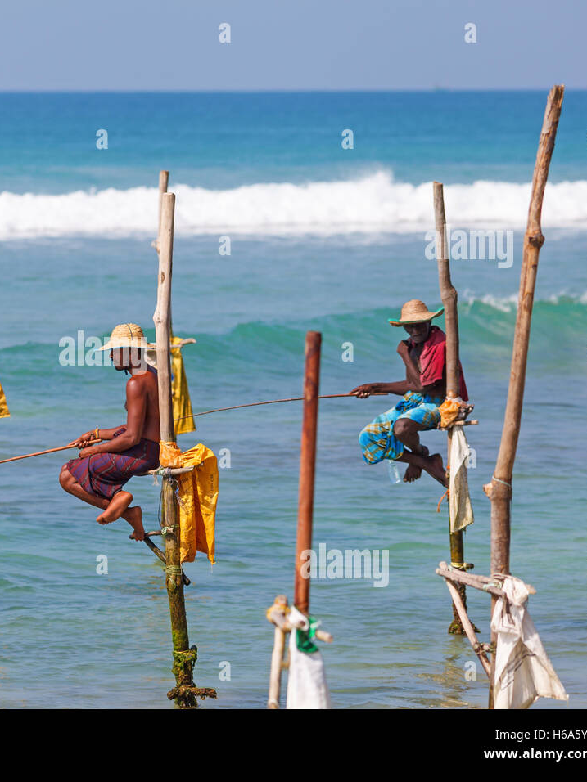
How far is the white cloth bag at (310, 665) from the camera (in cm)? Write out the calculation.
Edge pixels: (297, 630), (297, 709)
Physical size ≈ 30.6 cm
Apparent size = 709 − 630 = 79 px
Focal length ≈ 2670 px
Depth = focal length × physical size ÷ apparent size = 2670 × 30.6 ÷ 79 = 1034.2 cm
